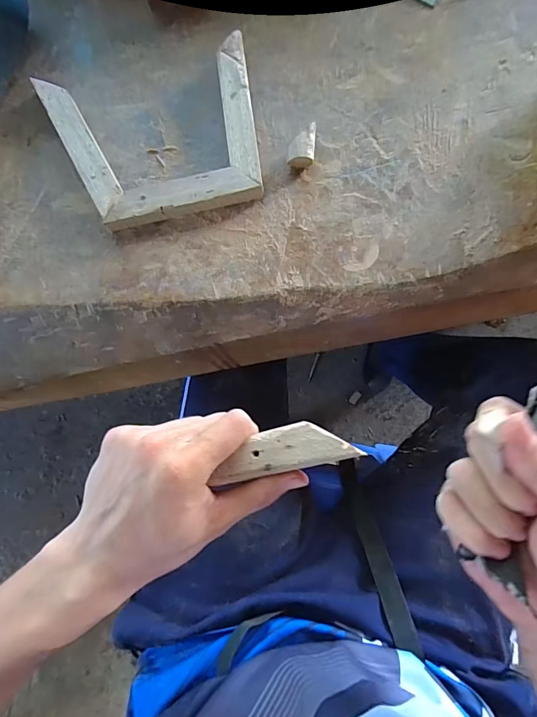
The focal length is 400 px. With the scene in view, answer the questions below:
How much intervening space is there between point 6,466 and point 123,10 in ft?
3.605

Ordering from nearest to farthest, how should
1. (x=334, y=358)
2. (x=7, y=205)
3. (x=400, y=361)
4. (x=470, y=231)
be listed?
(x=470, y=231)
(x=7, y=205)
(x=400, y=361)
(x=334, y=358)

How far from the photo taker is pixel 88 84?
39.2 cm

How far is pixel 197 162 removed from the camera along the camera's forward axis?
0.364m

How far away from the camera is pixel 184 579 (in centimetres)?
41.5

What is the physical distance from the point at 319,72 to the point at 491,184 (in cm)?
18.8

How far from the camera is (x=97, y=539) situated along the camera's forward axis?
23.1 cm

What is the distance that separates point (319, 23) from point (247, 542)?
0.525 meters

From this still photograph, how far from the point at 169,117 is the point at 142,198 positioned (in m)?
0.096

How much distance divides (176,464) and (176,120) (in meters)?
0.325

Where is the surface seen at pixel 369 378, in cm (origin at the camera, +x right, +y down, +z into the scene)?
(25.4, 5.0, 99.7)

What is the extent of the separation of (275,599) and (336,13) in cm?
57.0

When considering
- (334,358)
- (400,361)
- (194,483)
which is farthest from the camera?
(334,358)

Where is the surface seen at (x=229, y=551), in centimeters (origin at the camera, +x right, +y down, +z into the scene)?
(-4.1, 20.2, 41.6)

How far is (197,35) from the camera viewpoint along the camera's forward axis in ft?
1.280

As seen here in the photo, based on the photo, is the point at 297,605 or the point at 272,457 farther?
the point at 297,605

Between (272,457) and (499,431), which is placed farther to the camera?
(272,457)

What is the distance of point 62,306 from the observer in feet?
1.170

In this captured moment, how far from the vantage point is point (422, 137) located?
35.4cm

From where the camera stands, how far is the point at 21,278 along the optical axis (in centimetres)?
35.9

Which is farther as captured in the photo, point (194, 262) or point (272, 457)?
point (194, 262)

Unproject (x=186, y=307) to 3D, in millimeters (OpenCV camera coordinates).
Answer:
(-73, -45, 351)

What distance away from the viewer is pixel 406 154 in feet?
1.157
